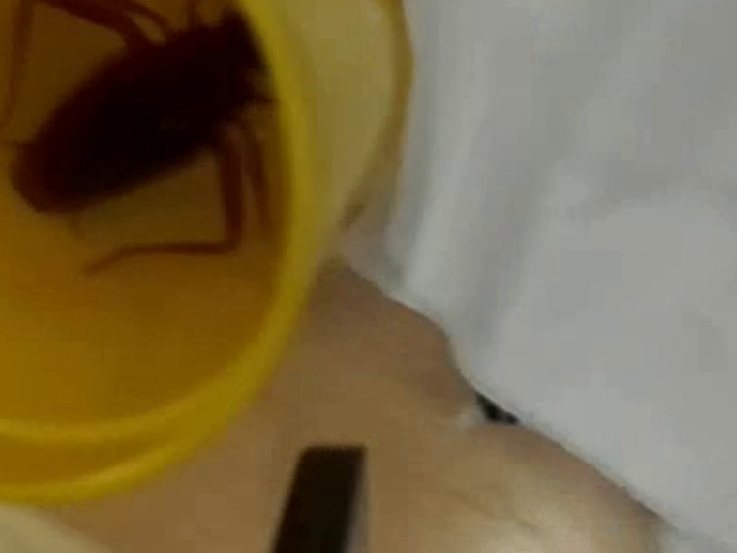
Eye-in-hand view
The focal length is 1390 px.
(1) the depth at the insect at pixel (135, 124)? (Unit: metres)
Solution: Approximately 0.255 m.
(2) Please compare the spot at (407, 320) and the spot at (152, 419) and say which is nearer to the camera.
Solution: The spot at (152, 419).
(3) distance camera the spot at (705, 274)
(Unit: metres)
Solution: Approximately 0.267 m.
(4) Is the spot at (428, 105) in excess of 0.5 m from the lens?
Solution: No.
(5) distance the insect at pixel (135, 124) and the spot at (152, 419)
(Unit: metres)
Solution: Approximately 0.084 m.
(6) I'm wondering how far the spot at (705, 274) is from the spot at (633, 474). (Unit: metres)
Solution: Approximately 0.045 m.
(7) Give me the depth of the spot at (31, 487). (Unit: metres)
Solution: Approximately 0.178 m.
